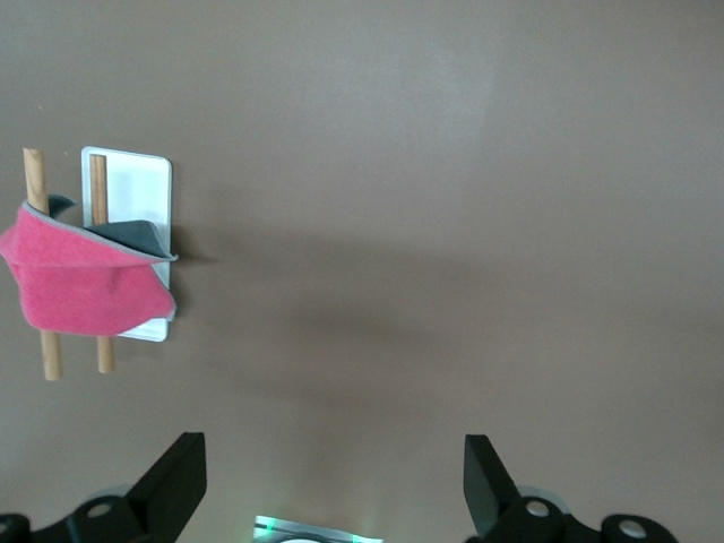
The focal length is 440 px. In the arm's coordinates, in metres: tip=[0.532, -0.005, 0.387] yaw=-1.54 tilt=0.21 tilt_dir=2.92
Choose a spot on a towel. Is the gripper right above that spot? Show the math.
Towel: at (88, 282)
Going straight down, the gripper lands at: (373, 233)
Offset right in the picture ≈ -0.292 m
Offset up in the picture ≈ -0.024 m
Picture right, in the arm's axes = (cos(yaw), sin(yaw)) = (cos(-1.54), sin(-1.54)) = (0.031, -1.000)
Picture up, in the arm's axes = (-sin(yaw), cos(yaw)) = (1.000, 0.031)
Move = offset right * picture right + offset up * picture up = -0.292 * (0.031, -1.000) + (-0.024) * (1.000, 0.031) = (-0.033, 0.291) m
Target = tip + move = (0.532, -0.005) + (-0.033, 0.291) = (0.499, 0.286) m
Distance to move = sqrt((-0.033)^2 + 0.291^2) = 0.293 m
Lined up (within 0.02 m)? 0.293 >= 0.02, so no
